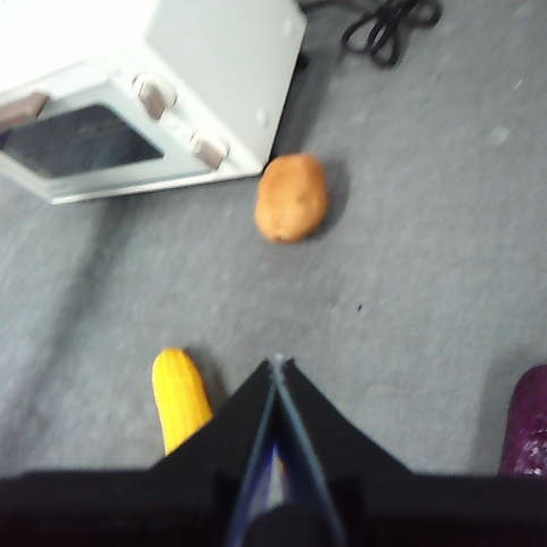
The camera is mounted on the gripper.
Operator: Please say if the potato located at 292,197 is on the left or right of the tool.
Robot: right
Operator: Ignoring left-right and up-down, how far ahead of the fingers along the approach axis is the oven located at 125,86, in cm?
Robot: 34.6 centimetres
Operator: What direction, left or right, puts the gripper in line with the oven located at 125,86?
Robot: left
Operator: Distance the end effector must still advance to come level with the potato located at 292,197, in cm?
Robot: 31.9 centimetres
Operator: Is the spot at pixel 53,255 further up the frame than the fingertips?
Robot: yes
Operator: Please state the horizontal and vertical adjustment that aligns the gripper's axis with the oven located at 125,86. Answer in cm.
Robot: 13.0 centimetres to the left, then 6.1 centimetres up
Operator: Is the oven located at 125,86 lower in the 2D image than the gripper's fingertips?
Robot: no
